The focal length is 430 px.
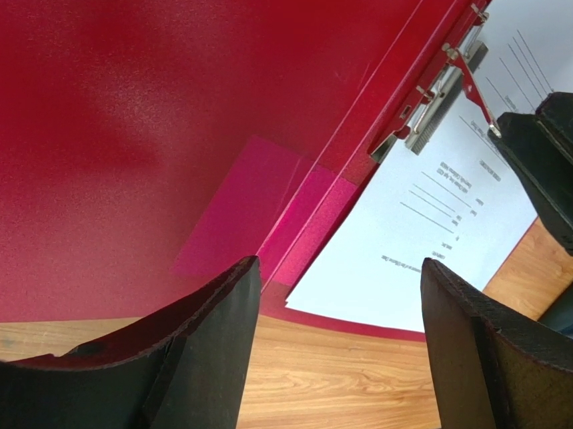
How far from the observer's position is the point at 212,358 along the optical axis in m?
0.097

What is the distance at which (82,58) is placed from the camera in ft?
0.502

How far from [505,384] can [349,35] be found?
0.538 ft

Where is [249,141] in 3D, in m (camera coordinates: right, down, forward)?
(-0.016, -0.033, 0.196)

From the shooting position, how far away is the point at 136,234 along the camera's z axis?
0.196 meters

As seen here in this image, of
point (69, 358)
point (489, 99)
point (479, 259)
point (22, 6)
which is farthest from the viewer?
point (479, 259)

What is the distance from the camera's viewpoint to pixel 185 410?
8.1 cm

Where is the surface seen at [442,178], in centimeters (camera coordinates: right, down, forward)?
(10.1, -2.4, 27.1)

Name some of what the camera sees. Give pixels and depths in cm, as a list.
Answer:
- metal clip (440, 90): 23.0 cm

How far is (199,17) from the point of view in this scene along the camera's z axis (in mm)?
161

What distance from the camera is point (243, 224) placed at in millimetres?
219

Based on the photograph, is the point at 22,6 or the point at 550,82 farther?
the point at 550,82

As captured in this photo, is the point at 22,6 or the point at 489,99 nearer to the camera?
the point at 22,6

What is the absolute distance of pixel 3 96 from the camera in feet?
0.489

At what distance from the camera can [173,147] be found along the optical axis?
7.19 inches

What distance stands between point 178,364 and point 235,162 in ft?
0.430

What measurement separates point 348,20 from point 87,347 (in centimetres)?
16.5

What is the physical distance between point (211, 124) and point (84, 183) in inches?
2.09
